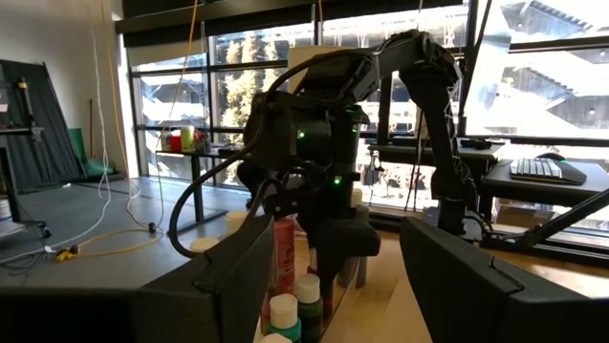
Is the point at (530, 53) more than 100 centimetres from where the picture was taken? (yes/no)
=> yes
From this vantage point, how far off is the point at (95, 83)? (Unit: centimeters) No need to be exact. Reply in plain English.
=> About 436 centimetres from the camera.
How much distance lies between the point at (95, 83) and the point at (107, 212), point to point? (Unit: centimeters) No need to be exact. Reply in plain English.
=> Just about 214 centimetres.
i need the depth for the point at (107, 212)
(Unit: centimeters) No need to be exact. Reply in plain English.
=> It's about 332 centimetres away.
